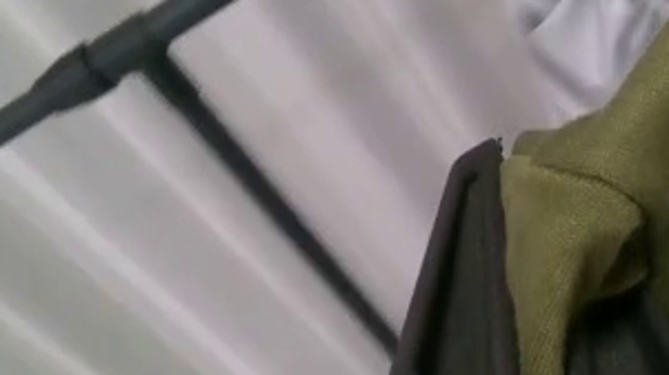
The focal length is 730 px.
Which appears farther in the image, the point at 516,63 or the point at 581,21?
the point at 516,63

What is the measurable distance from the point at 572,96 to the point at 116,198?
85.1 centimetres

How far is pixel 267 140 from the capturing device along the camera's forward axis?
1.250m

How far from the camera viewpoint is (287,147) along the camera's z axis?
1.264 m

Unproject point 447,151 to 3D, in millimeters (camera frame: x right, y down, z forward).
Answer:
(207, -64, 1271)

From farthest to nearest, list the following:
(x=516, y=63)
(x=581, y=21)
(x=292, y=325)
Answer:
(x=292, y=325) > (x=516, y=63) > (x=581, y=21)

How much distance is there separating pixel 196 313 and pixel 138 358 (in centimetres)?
14.5

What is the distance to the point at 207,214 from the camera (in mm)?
1315

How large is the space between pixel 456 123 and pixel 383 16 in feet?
0.759

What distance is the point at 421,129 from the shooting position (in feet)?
4.149

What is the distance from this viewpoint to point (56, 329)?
1363mm

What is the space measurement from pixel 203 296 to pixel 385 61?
0.560m

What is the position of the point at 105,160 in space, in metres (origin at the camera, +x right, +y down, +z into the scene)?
(-0.362, -0.043, 1.239)

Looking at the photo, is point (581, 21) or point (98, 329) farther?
point (98, 329)

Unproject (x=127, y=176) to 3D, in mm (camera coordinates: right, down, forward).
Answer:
(-334, -19, 1263)

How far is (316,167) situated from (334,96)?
5.49 inches

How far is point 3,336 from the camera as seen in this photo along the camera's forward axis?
1358 mm

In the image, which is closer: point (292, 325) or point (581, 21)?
point (581, 21)

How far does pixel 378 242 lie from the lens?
1.378 m

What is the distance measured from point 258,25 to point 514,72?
43.4 centimetres

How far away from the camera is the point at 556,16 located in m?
0.615

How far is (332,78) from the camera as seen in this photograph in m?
1.203

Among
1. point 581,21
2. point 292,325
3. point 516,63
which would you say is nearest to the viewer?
point 581,21
